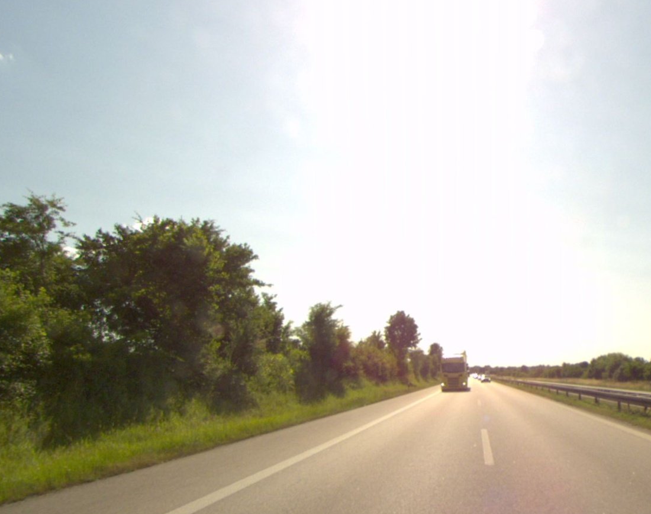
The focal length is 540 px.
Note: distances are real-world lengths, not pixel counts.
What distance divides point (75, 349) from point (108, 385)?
4.32 feet

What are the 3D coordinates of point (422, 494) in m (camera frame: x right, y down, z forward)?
(1.27, 3.21, 6.93)

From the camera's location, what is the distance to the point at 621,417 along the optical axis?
1482cm

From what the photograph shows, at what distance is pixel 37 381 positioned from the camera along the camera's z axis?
51.7 feet

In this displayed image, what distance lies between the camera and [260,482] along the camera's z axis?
873 centimetres

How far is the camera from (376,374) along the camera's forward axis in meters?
54.3

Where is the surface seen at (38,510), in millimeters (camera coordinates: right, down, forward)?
(-3696, 3420, 7970)

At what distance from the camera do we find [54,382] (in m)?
16.1

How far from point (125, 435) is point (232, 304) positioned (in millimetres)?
17482

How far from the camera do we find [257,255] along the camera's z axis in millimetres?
30639

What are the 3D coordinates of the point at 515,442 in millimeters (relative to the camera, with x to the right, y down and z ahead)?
(4293, 4154, 11377)

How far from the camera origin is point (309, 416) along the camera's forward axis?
21708mm

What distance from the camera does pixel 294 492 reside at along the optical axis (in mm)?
7771

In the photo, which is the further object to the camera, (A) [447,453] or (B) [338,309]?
(B) [338,309]

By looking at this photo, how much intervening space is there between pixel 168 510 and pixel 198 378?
53.4 ft

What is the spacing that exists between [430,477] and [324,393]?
1072 inches

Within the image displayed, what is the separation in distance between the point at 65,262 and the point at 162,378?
18.6 feet

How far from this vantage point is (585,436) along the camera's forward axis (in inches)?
456

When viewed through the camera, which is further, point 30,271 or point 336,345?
point 336,345

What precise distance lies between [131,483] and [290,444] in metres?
4.87

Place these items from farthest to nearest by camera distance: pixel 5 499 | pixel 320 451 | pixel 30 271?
pixel 30 271 → pixel 320 451 → pixel 5 499

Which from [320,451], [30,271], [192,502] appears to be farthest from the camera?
[30,271]
